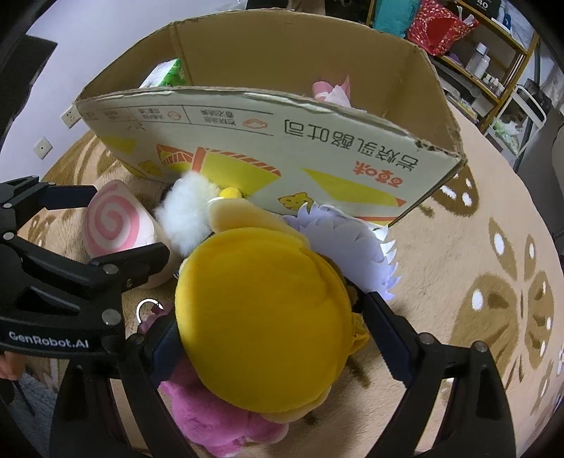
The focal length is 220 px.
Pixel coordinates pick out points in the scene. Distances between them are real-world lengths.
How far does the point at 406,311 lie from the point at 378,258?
7.4cm

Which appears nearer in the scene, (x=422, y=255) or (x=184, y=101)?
(x=184, y=101)

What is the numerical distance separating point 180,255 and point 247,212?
0.061m

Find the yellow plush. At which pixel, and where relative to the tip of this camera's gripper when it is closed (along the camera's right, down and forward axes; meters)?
(261, 324), offset (-0.009, -0.003, -0.054)

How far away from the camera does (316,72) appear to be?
166mm

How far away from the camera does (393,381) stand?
0.121m

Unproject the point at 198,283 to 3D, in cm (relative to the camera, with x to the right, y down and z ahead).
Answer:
(-3.2, 1.9, 7.7)

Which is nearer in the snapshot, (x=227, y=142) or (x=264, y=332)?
(x=264, y=332)

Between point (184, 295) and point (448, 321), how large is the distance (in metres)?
0.199

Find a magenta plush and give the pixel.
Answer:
(215,419)

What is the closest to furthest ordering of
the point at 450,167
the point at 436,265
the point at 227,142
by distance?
1. the point at 450,167
2. the point at 227,142
3. the point at 436,265

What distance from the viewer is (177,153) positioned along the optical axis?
118 millimetres

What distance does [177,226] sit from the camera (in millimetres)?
122

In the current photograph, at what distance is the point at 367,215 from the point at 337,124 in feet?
0.233

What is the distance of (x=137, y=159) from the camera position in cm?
14.1

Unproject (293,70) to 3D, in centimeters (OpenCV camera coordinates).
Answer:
(1.2, -16.1, 17.1)

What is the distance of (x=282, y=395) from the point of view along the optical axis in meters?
0.069

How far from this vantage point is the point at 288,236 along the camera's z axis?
91 mm

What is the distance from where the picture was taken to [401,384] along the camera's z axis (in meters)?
0.119
